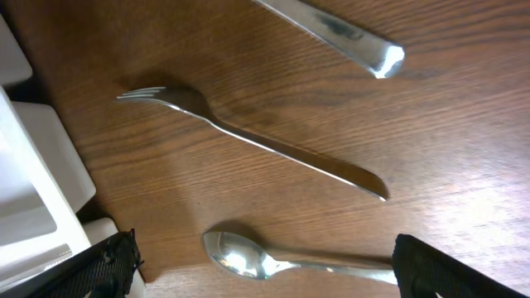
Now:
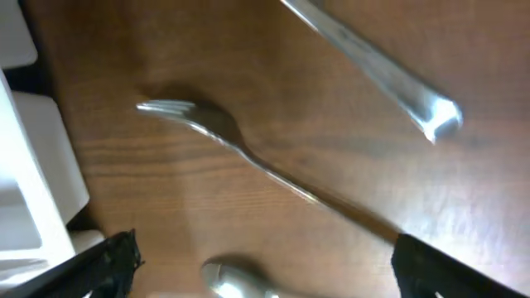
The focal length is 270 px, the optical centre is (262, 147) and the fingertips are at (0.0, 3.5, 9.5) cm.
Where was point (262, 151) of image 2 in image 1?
[230, 118]
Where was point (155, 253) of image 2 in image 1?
[158, 231]
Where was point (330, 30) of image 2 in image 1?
out of view
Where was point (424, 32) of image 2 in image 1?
out of view
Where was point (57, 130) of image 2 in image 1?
[58, 132]
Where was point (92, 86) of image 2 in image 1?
[80, 88]
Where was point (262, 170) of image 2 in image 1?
[234, 137]
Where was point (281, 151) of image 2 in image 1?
[247, 115]
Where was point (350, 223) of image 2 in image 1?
[324, 174]
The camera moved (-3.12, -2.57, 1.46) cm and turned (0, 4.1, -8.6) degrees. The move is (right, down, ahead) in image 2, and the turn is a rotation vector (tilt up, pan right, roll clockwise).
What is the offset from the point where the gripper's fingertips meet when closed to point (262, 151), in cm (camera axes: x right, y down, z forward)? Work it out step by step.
Match in image 1: (230, 118)
Lens distortion: small
With the camera's turn undone = (230, 118) rotated by (0, -4.1, 8.6) degrees = (215, 112)
Disparity in x = 215 − 262 = -47 px
Pixels from centre = 215 − 262 = -47 px
Depth = (focal length × move right − pixels from centre × move ahead) ÷ disparity = (270 × (-3.12) − (-47) × 1.46) ÷ (-47) = (-842.4 − (-68.62)) ÷ (-47) = -773.78 ÷ (-47) = 16.5 cm
Right of the camera = (x − centre x) × depth ÷ focal length = (262 − 262) × 16.5 ÷ 270 = 0.0 cm
Down from the camera = (y − centre y) × depth ÷ focal length = (151 − 147) × 16.5 ÷ 270 = 0.2 cm
From the fingertips = (right, down, depth) − fingertips = (0.0, 0.2, 16.5) − (0.0, 3.5, 9.5) = (0.0, -3.3, 7.0) cm
Would the fingertips close on that exact spot? no
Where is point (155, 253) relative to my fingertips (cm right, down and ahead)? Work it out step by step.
Match in image 1: (158, 231)
Lens distortion: small
With the camera's turn undone = (158, 231) rotated by (0, -4.1, 8.6) degrees = (123, 215)
Disparity in y = 215 − 253 = -38 px
Pixels from centre = 215 − 147 = 68 px
Depth = (focal length × move down − pixels from centre × move ahead) ÷ disparity = (270 × (-2.57) − 68 × 1.46) ÷ (-38) = (-693.9 − 99.28) ÷ (-38) = -793.18 ÷ (-38) = 20.9 cm
Right of the camera ≈ -8.4 cm
Down from the camera ≈ 8.3 cm
From the fingertips = (right, down, depth) − fingertips = (-8.4, 8.3, 20.9) − (0.0, 3.5, 9.5) = (-8.4, 4.8, 11.4) cm
Would the fingertips close on that exact spot? no
